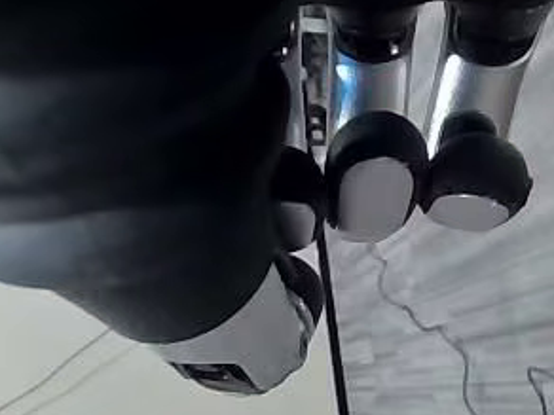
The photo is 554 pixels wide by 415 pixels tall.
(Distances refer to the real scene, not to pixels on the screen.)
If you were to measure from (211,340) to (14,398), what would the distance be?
85.62 inches

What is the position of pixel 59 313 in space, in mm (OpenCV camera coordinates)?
(-771, 381, 2034)

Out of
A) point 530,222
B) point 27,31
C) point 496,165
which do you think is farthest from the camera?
point 530,222

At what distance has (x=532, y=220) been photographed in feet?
3.347

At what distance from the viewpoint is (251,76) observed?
6.4cm

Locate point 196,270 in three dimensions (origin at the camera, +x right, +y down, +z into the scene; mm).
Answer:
(-10, 8, 72)

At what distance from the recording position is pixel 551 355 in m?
1.002

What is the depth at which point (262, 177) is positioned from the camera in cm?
7.8

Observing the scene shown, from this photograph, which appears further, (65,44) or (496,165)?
(496,165)

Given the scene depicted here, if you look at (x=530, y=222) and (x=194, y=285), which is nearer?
(x=194, y=285)

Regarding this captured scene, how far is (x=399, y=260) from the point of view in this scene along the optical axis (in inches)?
63.49

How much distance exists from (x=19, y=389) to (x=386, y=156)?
2168 mm

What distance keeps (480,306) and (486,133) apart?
1180mm

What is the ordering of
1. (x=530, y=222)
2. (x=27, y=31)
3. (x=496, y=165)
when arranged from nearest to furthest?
(x=27, y=31) → (x=496, y=165) → (x=530, y=222)

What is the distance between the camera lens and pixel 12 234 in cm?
6.5

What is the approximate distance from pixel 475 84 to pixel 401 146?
0.033m

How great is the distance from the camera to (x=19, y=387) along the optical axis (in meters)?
1.969

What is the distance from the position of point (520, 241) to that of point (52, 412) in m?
1.678

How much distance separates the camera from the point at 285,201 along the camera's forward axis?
0.327 feet

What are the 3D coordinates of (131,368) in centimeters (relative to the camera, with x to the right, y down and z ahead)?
(-52.4, 58.5, 203.9)

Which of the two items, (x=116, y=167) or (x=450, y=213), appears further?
(x=450, y=213)

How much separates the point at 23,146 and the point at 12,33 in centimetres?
1.2

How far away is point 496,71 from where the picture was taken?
0.427 feet
